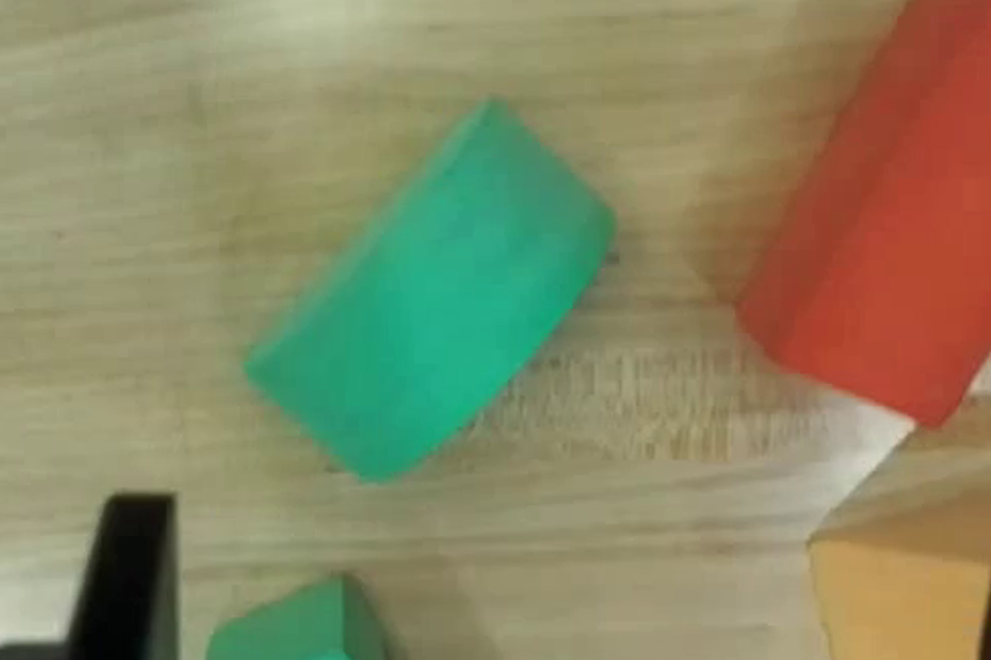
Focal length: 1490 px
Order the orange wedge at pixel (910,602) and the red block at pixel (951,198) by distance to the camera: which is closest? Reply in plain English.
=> The red block is closest.
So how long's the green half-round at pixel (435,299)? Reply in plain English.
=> It comes to about 7.6 cm.
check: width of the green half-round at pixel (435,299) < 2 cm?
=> no
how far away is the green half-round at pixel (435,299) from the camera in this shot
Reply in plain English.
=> Its depth is about 28.3 cm.
